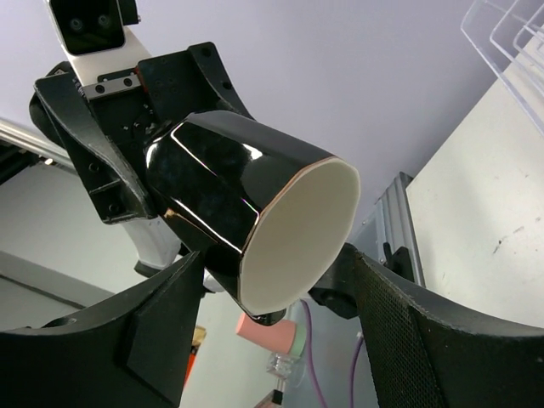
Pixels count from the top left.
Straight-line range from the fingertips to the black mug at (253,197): 3.1 cm.
